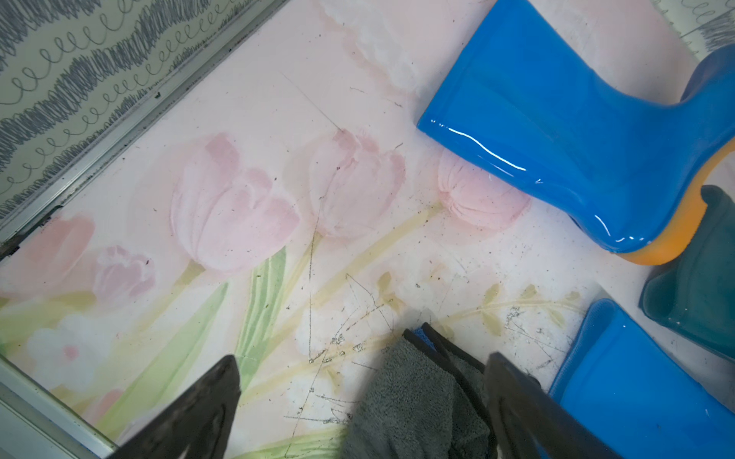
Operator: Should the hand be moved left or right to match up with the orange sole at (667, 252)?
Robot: From what I can see, right.
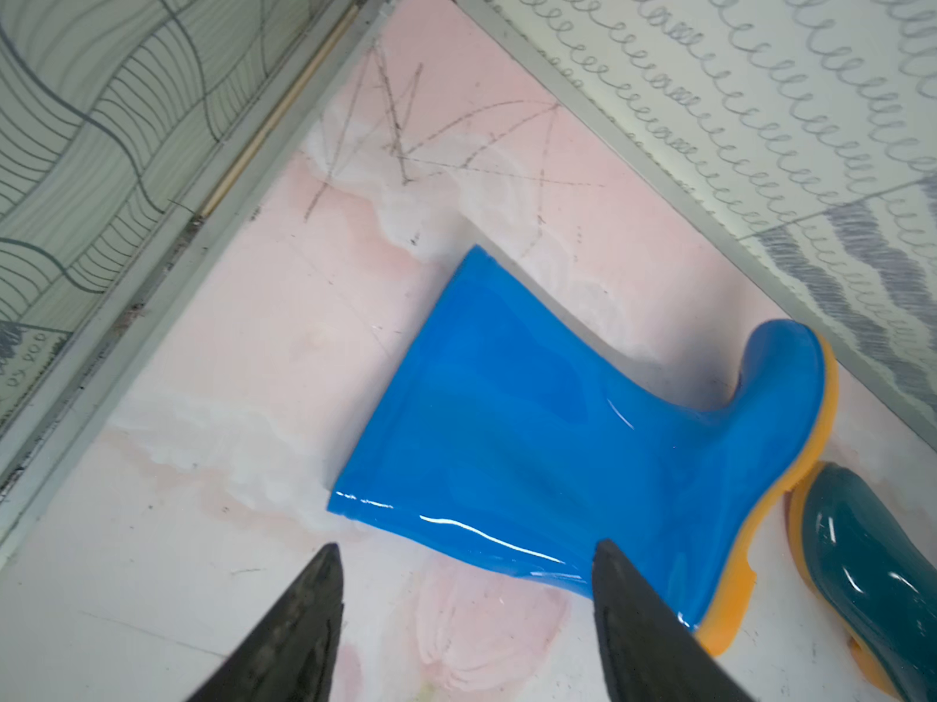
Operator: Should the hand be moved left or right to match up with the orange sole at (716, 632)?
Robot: From what I can see, right.
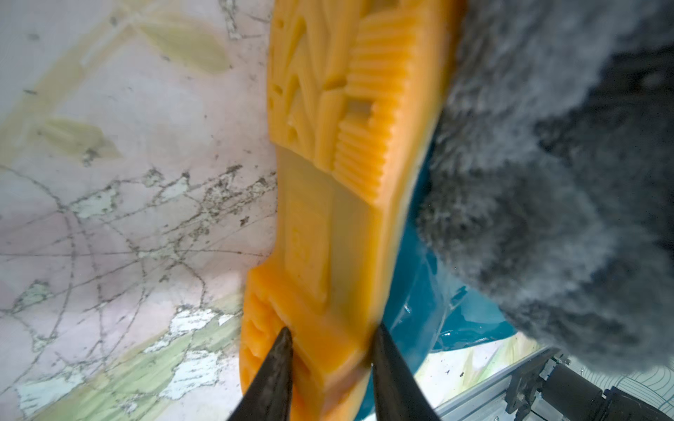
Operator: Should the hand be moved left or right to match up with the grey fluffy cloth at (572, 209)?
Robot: From what I can see, right.
